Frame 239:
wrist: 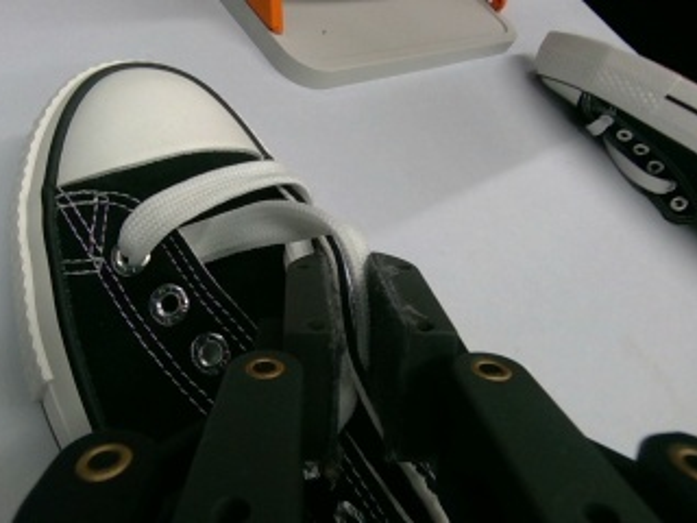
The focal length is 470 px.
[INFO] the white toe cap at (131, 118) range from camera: 12.1 centimeters
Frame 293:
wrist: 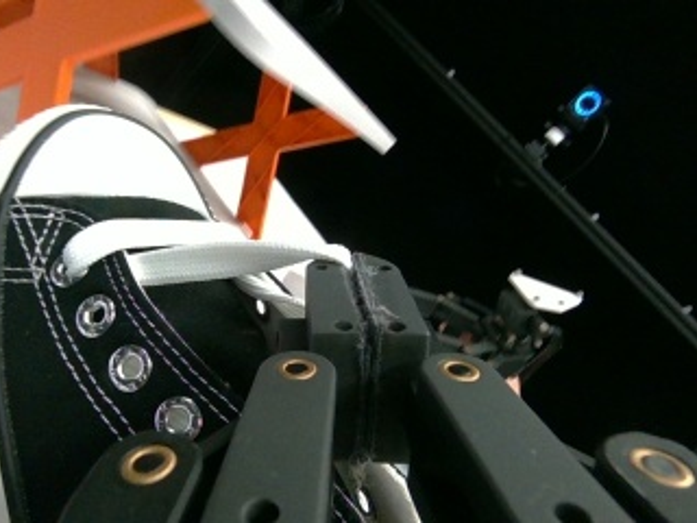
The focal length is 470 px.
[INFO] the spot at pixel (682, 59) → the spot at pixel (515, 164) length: 43.7 centimeters
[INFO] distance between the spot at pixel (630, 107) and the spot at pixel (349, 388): 143.5 centimeters
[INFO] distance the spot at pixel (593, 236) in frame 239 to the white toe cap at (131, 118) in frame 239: 26.9 centimeters
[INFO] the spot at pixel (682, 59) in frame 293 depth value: 121.9 centimeters
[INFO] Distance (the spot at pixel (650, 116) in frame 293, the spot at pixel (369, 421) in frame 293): 143.5 centimeters
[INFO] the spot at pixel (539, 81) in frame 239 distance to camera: 38.1 centimeters
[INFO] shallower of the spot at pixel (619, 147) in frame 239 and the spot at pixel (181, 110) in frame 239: the spot at pixel (181, 110) in frame 239
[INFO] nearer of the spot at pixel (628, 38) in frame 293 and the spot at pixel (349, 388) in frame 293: the spot at pixel (349, 388) in frame 293
